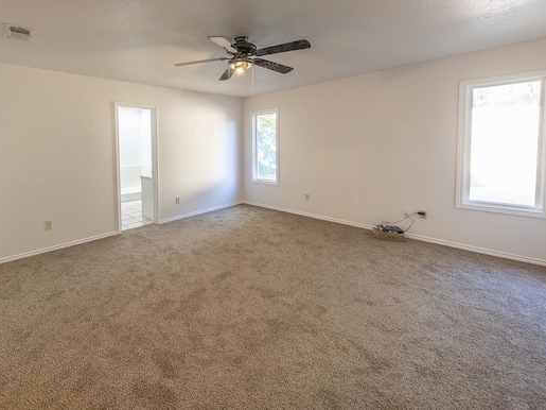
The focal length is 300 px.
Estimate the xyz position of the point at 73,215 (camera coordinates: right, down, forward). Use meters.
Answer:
(-2.90, 0.15, 4.12)

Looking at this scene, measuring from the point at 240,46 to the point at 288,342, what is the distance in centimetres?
262

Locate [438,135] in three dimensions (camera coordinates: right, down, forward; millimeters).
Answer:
(2210, -937, 4258)

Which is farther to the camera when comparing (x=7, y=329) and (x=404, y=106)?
(x=404, y=106)

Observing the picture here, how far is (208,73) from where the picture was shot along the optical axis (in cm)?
430

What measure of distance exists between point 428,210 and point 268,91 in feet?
11.9

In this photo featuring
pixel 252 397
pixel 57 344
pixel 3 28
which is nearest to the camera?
pixel 252 397

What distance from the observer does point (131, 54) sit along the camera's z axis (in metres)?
3.30

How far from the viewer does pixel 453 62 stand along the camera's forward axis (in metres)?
4.02

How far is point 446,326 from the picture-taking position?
7.99ft

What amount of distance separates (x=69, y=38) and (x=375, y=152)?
4.25 metres

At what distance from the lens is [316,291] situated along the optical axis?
2937 millimetres

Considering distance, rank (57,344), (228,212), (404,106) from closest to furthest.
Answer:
(57,344), (404,106), (228,212)

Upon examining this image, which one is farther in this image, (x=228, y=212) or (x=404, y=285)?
(x=228, y=212)

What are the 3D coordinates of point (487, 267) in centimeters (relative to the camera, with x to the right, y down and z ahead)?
(242, 71, 364)

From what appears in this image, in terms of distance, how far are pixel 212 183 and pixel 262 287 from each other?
148 inches

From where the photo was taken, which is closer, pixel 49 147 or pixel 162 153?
pixel 49 147

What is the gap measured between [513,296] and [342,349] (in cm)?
192

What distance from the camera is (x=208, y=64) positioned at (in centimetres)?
383

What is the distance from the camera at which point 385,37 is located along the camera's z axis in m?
3.19

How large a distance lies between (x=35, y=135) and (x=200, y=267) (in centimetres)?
277

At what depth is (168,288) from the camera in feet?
9.50

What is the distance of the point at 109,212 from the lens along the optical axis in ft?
15.0
